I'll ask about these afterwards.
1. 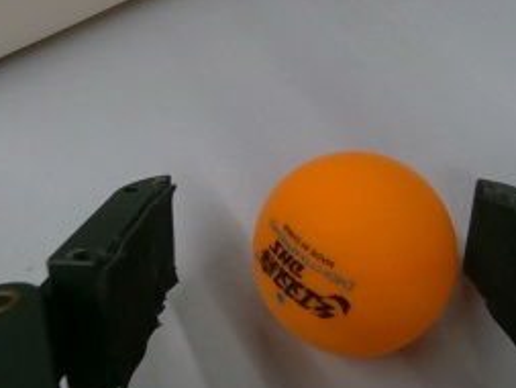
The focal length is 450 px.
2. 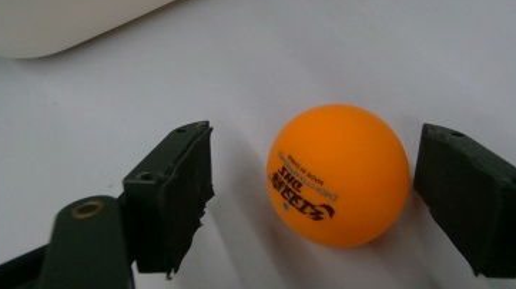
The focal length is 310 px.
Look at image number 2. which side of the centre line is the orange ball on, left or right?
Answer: Right.
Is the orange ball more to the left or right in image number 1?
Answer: Right.
